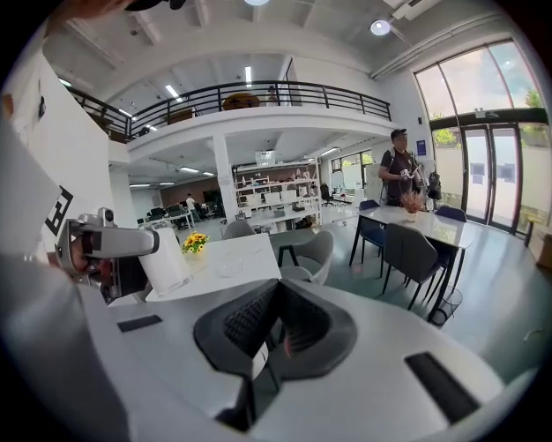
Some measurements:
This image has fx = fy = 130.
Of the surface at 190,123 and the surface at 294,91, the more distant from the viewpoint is the surface at 294,91.
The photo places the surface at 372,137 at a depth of 3.54 meters.
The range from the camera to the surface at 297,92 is 2.43 meters.
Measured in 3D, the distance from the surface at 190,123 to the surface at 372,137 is 5.40 meters.
